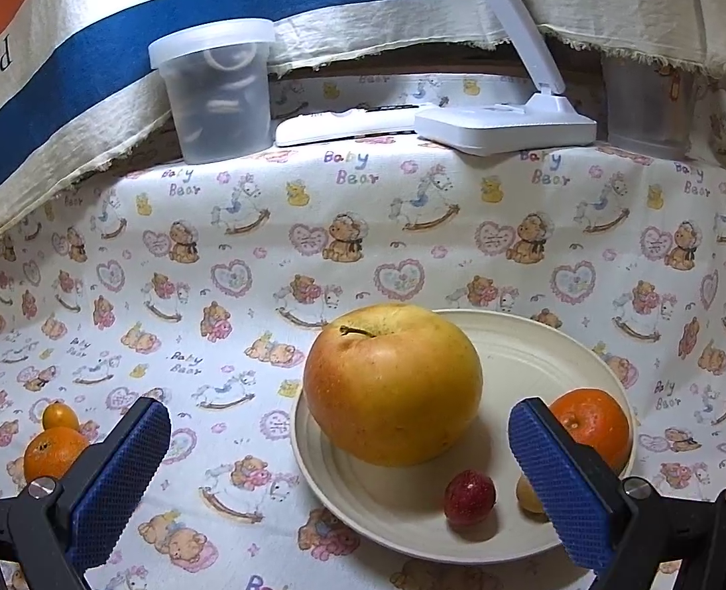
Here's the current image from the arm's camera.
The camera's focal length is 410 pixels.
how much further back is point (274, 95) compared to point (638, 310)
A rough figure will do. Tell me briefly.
10 cm more distance.

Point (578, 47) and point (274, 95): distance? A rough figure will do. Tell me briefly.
About 28 cm apart.

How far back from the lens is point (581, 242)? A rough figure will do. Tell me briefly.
Maybe 26 cm.

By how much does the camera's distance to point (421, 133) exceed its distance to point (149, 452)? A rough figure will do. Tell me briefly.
Around 19 cm, I think.

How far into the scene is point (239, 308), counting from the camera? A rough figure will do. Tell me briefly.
It's 32 cm away.

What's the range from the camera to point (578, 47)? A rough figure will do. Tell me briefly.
Its depth is about 21 cm.

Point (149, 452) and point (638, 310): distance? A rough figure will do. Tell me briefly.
About 31 cm, straight-line.

